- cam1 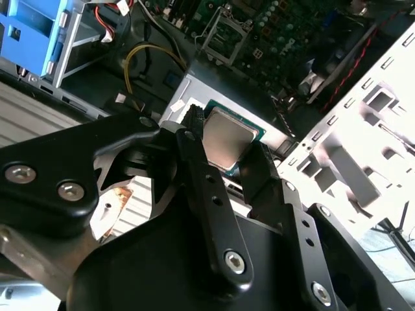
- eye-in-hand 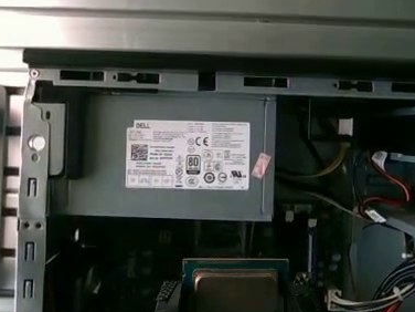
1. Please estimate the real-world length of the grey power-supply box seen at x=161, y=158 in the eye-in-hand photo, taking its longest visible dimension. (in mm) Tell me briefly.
Somewhere around 118 millimetres.
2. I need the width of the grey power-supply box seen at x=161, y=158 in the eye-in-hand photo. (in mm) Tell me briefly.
Something like 77 millimetres.
